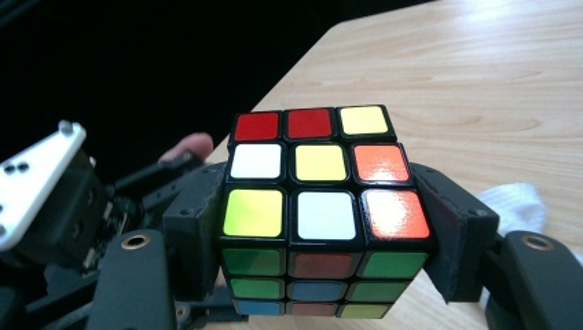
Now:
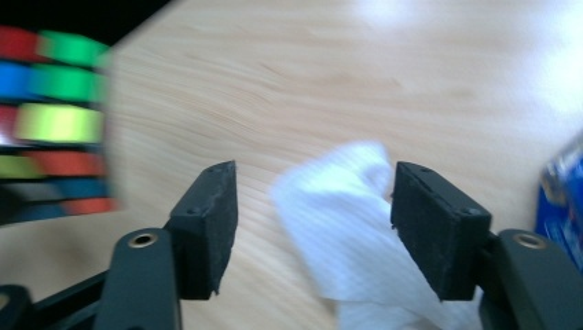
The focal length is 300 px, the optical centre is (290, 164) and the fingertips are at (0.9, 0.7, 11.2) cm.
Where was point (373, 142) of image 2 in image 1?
[521, 181]
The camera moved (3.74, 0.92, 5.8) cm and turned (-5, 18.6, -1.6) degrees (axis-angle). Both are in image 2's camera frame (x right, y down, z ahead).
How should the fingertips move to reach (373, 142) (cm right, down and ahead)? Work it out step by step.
Same point in image 1: (521, 181)
Lens distortion: small, but the parallax is too slight for a reliable depth
Depth ~ 19.5 cm
Right of the camera = (x - centre x) * depth / focal length = (373 - 290) * 19.5 / 300 = 5.4 cm
Down from the camera = (y - centre y) * depth / focal length = (142 - 164) * 19.5 / 300 = -1.4 cm
Offset = (right, down, depth) - fingertips = (5.4, -1.4, 19.5) - (0.9, 0.7, 11.2) = (4.5, -2.1, 8.3) cm
Would closing now pinch that exact spot? no
